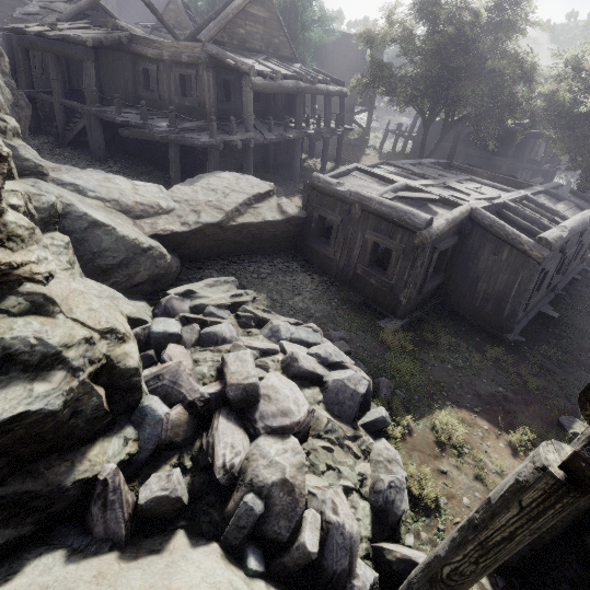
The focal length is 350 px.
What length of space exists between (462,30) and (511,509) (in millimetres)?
25196

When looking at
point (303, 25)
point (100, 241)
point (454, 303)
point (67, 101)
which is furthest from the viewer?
point (303, 25)

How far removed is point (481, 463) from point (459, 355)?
10.8 ft

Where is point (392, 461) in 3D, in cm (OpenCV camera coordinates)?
(161, 273, 579)

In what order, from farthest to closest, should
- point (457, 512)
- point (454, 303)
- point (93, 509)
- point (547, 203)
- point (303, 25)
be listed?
point (303, 25) → point (547, 203) → point (454, 303) → point (457, 512) → point (93, 509)

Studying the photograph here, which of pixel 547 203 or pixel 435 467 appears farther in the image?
pixel 547 203

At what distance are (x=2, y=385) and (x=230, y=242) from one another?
8006mm

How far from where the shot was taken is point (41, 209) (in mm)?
6509

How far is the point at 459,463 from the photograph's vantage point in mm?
6562

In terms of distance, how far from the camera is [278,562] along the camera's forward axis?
172 inches

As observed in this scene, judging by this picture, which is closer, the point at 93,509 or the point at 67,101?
the point at 93,509

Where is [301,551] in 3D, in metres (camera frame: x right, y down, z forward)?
(0.09, 2.97, 4.19)

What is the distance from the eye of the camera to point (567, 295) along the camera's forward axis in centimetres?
1372

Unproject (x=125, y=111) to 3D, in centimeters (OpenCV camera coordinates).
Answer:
(-758, -828, 1586)

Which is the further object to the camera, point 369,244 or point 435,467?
point 369,244

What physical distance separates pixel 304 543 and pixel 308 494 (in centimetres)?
90

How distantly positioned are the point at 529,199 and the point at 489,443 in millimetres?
9750

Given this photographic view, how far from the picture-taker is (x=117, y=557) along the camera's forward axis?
13.5 ft

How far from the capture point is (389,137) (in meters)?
60.2

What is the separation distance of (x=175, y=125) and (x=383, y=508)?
589 inches

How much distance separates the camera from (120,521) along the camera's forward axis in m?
4.29

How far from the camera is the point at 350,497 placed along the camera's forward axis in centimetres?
529

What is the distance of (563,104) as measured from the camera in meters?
16.2
